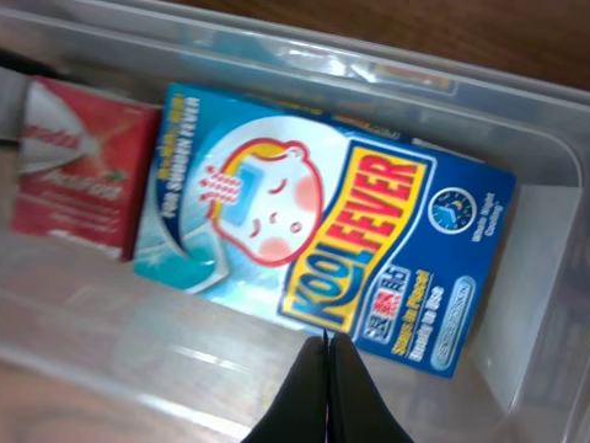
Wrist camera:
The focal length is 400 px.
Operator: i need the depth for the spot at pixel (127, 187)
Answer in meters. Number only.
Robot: 0.203
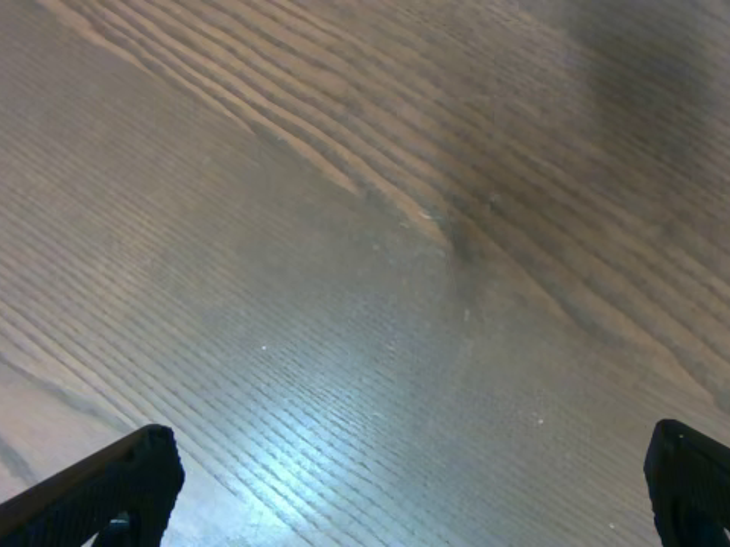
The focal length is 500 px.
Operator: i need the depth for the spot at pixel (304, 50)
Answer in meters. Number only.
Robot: 0.297
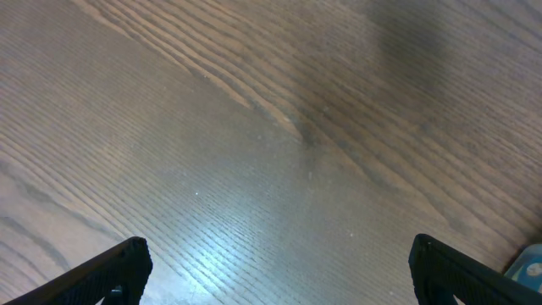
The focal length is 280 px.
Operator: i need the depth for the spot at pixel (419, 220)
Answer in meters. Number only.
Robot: 0.262
